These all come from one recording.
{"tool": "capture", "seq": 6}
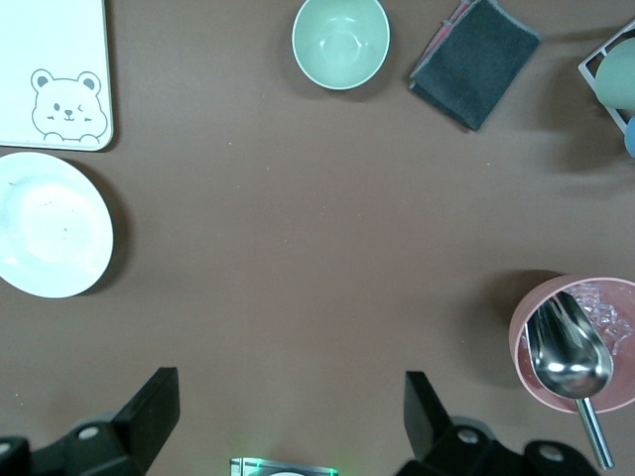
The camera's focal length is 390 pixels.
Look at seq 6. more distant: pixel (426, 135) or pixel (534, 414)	pixel (534, 414)
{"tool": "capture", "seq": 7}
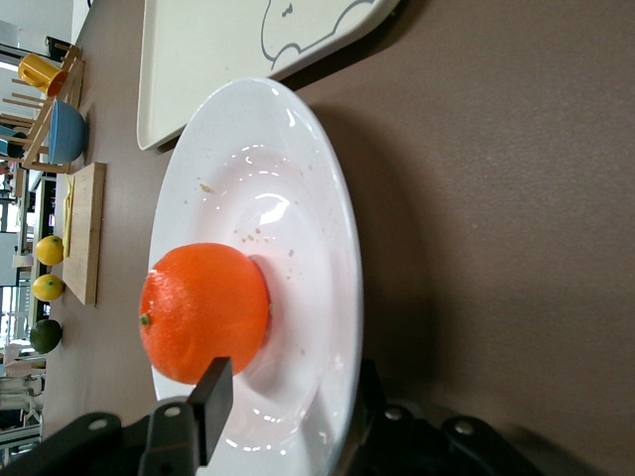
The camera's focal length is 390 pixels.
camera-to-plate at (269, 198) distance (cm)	22.3
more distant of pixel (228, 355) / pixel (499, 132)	pixel (228, 355)
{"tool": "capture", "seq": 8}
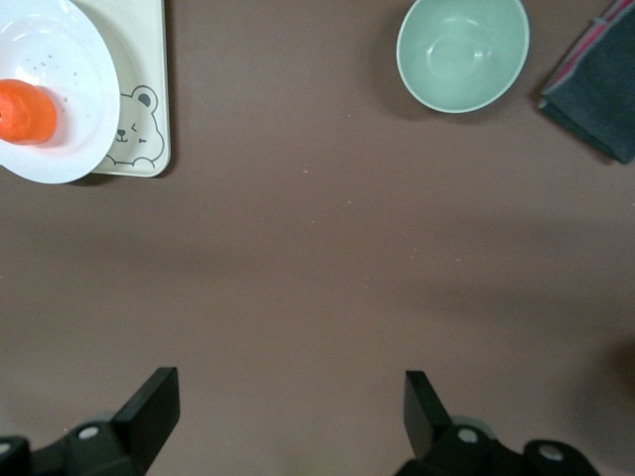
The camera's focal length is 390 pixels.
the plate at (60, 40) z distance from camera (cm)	47.5
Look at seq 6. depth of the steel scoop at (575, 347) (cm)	52.6
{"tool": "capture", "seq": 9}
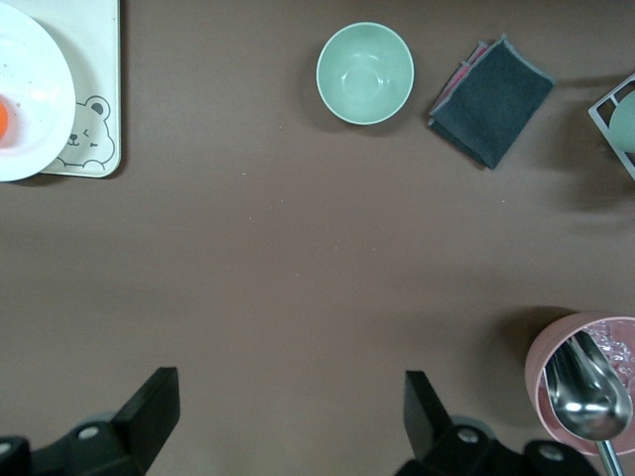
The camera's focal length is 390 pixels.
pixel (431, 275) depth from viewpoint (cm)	56.8
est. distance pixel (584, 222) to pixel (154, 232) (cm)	62.8
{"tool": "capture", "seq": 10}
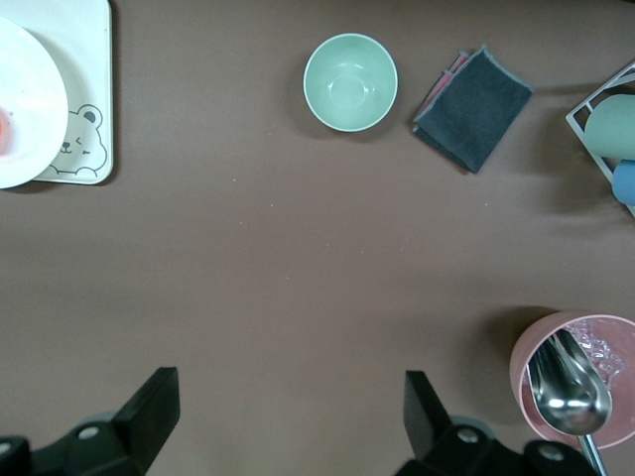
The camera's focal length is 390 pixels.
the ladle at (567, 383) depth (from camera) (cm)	54.2
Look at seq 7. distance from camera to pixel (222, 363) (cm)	15.3
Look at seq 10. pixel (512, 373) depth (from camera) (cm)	54.5
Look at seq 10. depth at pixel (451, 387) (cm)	61.1
